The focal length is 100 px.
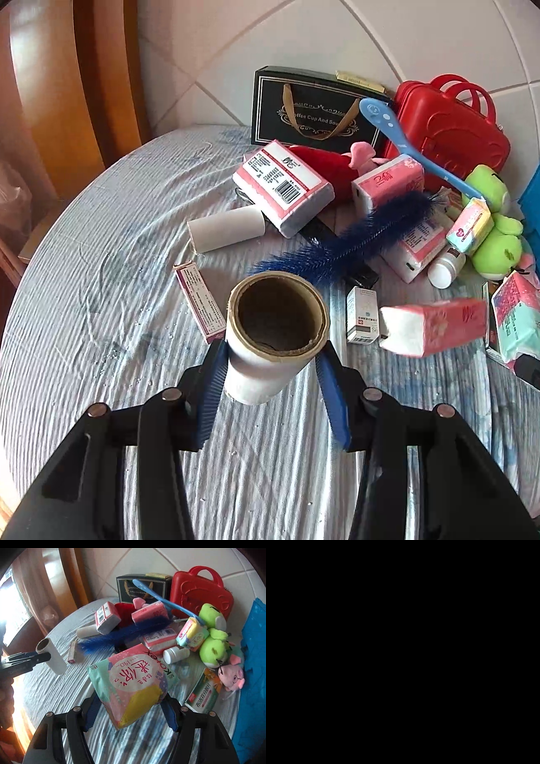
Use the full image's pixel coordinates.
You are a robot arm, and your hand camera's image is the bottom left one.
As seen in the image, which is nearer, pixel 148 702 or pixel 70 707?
pixel 148 702

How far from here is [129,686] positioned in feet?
0.289

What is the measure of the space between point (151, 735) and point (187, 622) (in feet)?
1.028

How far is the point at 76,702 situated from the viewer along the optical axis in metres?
0.270

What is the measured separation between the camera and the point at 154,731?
214 mm

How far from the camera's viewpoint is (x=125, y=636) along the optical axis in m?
0.307

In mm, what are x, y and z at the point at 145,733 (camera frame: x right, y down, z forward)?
(36, 183, 215)

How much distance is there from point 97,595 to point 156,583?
0.509 metres

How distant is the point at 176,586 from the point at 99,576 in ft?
1.746

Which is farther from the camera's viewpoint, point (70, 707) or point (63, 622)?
point (63, 622)

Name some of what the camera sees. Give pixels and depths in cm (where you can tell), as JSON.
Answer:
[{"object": "green frog toy", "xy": [213, 641], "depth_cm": 22.8}, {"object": "pastel pad packet", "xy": [133, 681], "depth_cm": 9.1}, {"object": "pink pig toy", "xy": [233, 674]}, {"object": "blue container", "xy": [254, 651]}]

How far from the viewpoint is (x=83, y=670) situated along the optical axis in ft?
1.081

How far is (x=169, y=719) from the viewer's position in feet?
0.254

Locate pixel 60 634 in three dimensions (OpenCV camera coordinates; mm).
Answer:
(-410, -152, 473)

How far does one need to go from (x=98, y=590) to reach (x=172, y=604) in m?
0.620

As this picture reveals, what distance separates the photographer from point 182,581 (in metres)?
0.274

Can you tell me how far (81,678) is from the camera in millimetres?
316
